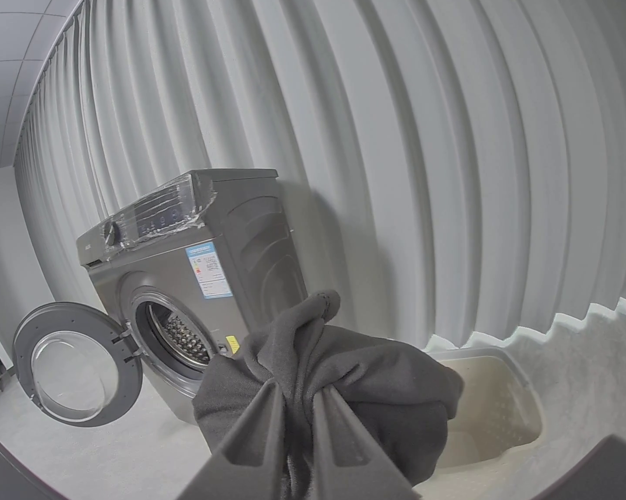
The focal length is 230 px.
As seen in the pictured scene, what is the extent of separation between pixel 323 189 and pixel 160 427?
122.9cm

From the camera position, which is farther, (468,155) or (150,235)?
(468,155)

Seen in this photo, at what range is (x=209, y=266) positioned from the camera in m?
0.394

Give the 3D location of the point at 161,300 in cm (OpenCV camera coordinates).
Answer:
(-36.4, 12.1, 46.9)

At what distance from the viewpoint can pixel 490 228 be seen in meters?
0.700

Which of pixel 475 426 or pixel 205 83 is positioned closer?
pixel 475 426

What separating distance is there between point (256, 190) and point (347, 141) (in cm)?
39.2

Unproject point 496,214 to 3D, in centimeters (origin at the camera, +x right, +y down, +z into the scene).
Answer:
(64.1, -12.9, 67.1)

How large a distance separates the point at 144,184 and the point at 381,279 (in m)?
1.270

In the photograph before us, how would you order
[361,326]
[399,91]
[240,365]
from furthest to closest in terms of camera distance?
[361,326] → [399,91] → [240,365]

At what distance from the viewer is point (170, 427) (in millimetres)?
698

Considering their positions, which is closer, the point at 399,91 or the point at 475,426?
the point at 475,426

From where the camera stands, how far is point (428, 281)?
0.803 meters

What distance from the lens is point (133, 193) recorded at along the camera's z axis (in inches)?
40.66

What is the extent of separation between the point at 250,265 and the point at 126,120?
1.217 metres

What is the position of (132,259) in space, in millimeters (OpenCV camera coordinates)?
(-428, 19, 442)

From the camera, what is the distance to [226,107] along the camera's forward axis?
2.590 ft

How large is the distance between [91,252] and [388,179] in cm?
96.4

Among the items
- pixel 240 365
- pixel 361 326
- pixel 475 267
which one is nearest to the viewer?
pixel 240 365

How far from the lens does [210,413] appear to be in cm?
8.3

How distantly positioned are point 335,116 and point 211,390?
0.821m

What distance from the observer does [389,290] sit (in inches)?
35.97

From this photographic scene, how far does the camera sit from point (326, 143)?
2.342 feet
